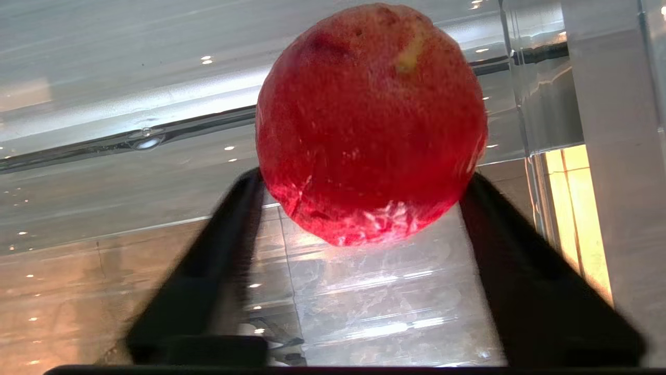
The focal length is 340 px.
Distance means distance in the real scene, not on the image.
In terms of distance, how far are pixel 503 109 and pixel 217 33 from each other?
176 mm

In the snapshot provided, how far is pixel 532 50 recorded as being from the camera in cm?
20.2

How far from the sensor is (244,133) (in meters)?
0.226

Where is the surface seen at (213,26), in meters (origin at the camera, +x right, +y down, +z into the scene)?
(-0.060, -0.082, 0.169)

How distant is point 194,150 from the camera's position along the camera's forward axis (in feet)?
0.755

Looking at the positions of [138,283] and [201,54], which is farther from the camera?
[138,283]

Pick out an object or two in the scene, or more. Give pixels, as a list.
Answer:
- fridge drawer (364, 302)

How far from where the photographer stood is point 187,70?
0.587 ft

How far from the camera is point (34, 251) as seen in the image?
24.9cm

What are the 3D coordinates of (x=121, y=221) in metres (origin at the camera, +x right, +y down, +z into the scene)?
(-0.151, 0.023, 0.240)

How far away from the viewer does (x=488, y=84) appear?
213mm

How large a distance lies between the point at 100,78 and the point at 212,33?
6.6cm

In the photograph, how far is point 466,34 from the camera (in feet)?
0.621

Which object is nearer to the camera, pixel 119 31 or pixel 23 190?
pixel 119 31

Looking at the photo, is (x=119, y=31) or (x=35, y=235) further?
(x=35, y=235)

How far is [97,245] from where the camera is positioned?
245mm

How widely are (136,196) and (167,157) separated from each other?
37 mm

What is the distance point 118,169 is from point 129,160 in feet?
0.036
